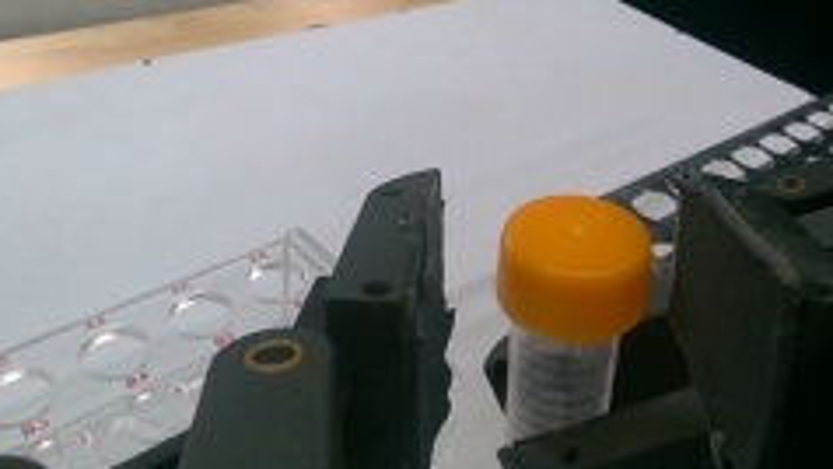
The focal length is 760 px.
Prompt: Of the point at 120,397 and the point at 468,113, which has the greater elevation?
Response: The point at 120,397 is higher.

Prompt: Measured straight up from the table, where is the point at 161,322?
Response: Its height is 2.7 in.

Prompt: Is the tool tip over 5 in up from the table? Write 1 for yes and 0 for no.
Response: 1.

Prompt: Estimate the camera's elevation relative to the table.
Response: The camera is at 8.8 in.

